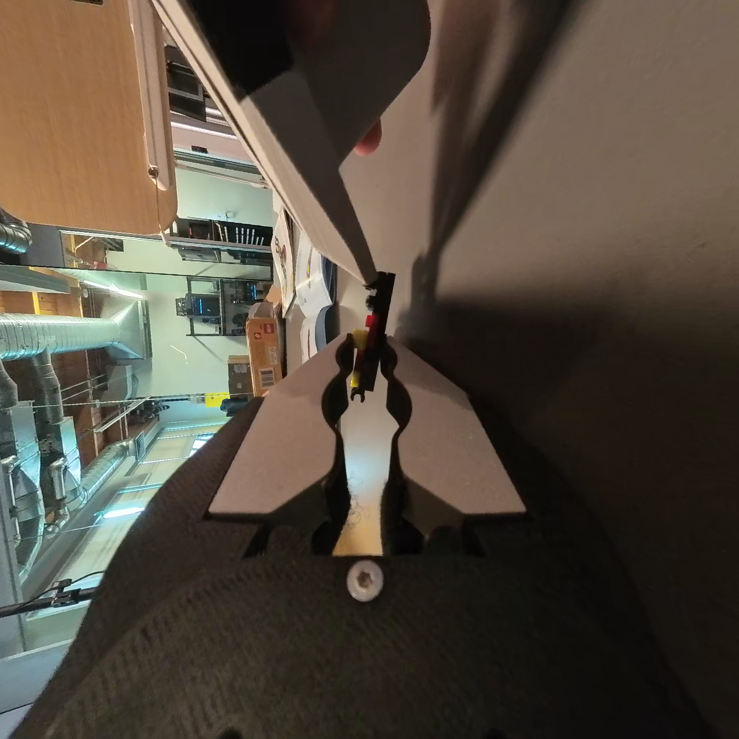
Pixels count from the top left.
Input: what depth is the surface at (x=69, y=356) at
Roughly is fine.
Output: 437 cm.
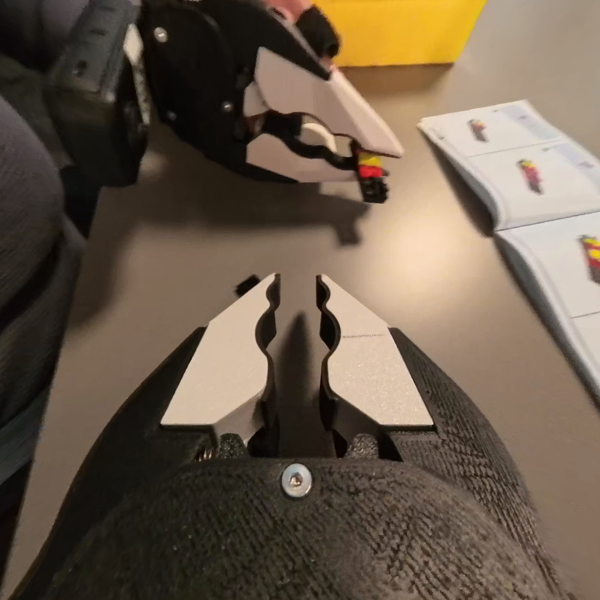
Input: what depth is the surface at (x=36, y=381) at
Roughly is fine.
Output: 22 cm.
